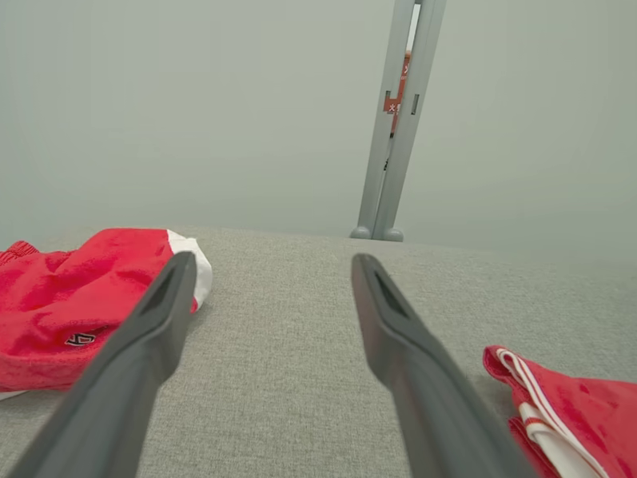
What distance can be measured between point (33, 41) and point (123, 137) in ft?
0.689

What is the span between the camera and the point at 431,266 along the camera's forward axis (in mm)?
431

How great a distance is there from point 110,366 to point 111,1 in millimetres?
727

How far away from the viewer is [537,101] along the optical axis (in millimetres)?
731

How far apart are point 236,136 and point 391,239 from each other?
37.4cm

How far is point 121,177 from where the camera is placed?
0.715 metres

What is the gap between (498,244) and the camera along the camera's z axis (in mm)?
854

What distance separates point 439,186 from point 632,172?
1.178 feet

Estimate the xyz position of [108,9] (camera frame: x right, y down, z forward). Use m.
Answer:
(-0.340, -0.377, 0.591)

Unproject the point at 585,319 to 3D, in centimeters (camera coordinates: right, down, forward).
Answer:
(23.2, 7.1, 37.0)

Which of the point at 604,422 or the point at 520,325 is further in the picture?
the point at 520,325

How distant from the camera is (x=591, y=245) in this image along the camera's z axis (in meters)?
0.871

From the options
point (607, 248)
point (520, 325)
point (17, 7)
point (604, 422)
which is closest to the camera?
point (604, 422)

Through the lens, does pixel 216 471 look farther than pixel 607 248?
No

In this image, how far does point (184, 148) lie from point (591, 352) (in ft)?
2.130

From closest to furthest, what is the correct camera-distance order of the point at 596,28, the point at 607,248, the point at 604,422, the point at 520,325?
the point at 604,422
the point at 520,325
the point at 596,28
the point at 607,248

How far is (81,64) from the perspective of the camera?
619 mm

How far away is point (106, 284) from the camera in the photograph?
28.2 cm

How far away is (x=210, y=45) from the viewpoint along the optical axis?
63.8 centimetres

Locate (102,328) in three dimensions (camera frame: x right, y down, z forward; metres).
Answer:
(-0.142, 0.060, 0.239)

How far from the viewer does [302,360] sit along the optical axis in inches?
10.90

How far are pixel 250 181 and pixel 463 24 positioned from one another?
1.450 ft

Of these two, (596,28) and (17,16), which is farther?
(596,28)
